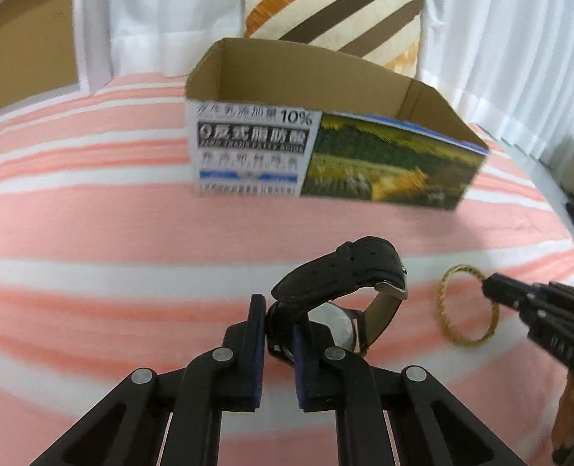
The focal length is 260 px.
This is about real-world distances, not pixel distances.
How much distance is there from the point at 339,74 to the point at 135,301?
13.32 inches

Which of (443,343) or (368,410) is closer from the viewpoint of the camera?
(368,410)

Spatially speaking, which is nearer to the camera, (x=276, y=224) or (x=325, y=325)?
(x=325, y=325)

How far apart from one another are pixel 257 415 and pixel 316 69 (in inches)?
14.01

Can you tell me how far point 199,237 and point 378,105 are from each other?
0.31 m

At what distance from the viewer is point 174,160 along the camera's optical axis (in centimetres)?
22.1

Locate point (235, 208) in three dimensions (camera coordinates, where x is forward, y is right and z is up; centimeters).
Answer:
(19.2, -3.8, 1.8)

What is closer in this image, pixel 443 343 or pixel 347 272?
pixel 347 272

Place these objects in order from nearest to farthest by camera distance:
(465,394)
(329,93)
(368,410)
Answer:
(368,410)
(465,394)
(329,93)

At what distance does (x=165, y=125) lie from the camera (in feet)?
0.86

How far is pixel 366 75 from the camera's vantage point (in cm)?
29.9

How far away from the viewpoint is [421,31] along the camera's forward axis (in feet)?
1.28

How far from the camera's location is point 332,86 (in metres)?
0.31

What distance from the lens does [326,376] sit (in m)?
0.07

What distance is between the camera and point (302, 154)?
0.18 m

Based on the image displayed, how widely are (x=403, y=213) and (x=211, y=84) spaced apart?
0.758 ft

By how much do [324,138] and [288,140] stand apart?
0.081 feet

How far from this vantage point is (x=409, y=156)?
0.19m

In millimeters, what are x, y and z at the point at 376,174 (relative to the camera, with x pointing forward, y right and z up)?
(199, 71, 47)

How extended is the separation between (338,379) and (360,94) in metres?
0.36

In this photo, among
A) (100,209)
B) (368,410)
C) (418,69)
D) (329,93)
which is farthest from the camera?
(418,69)

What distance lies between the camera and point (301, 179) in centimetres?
19.7

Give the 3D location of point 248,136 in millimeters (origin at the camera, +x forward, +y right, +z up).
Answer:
(164, -25, 63)
